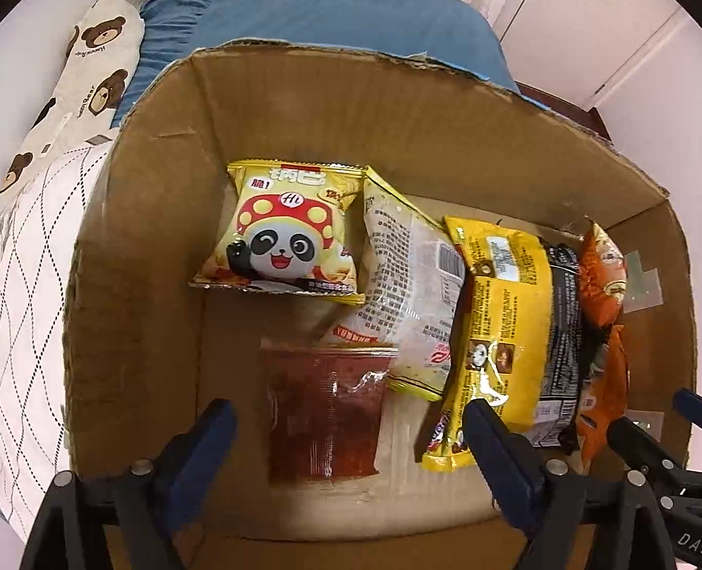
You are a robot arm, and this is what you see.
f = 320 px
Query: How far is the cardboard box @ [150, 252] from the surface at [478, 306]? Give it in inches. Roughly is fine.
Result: 6 inches
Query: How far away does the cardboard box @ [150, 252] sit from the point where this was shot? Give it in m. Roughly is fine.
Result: 0.11 metres
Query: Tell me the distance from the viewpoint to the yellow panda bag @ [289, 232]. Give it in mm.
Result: 139 millimetres
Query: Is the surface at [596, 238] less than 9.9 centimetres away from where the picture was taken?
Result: No
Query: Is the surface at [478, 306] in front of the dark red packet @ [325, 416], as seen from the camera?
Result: No
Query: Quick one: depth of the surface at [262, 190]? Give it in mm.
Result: 144 millimetres
